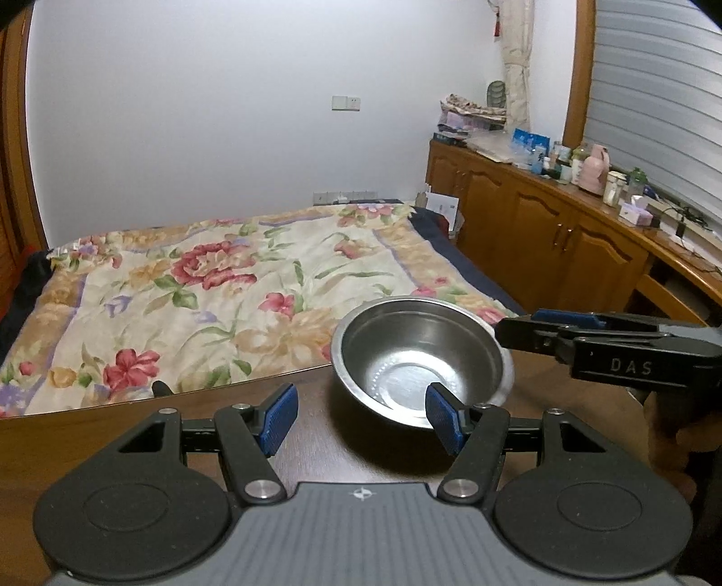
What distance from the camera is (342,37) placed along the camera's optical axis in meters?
1.36

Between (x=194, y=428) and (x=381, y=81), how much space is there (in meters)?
2.03

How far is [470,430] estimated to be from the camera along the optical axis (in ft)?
0.30

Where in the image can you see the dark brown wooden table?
(83,436)

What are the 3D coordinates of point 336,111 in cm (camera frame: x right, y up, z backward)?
(-16.9, 111.7, -162.6)

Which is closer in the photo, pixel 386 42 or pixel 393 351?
pixel 393 351

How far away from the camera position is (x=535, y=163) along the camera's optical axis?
4.356 feet

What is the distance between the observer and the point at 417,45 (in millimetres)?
1503

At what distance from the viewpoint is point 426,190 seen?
208.0 centimetres

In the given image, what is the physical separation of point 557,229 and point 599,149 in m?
0.46

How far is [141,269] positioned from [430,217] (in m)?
1.02

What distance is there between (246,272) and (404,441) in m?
0.76

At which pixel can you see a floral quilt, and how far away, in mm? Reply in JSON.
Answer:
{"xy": [217, 288], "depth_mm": 785}

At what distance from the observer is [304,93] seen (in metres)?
1.50

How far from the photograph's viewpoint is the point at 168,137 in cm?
134.8

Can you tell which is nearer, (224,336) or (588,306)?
(224,336)

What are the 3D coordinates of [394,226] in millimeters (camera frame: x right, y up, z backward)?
(98, 304, -1167)

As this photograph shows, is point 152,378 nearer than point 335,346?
No

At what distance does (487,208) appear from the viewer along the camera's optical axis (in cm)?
157.2
